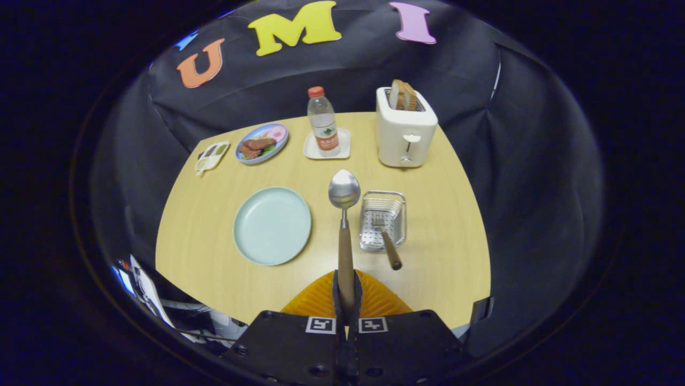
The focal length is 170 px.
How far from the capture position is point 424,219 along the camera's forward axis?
351 mm

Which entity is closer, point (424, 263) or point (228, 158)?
point (424, 263)

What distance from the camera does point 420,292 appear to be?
10.05 inches

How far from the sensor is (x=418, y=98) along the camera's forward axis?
33.8 cm

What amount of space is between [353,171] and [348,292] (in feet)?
1.210

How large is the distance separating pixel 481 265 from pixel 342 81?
81.5cm

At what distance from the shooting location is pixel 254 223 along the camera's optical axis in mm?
369

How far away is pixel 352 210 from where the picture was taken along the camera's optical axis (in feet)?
1.249

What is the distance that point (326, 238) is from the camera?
350mm

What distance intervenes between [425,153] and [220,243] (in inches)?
23.24

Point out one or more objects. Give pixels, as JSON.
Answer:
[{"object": "spoon", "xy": [344, 214]}]

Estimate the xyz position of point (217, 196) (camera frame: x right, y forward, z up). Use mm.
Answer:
(-411, 431, 0)

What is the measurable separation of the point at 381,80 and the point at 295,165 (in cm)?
52.2

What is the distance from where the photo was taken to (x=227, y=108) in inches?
22.47

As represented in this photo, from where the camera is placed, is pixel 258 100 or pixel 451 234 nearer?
pixel 451 234

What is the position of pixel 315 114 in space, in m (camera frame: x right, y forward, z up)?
(-0.069, 0.328, 0.202)

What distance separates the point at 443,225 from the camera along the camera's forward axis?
0.335 meters

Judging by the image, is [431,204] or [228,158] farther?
[228,158]
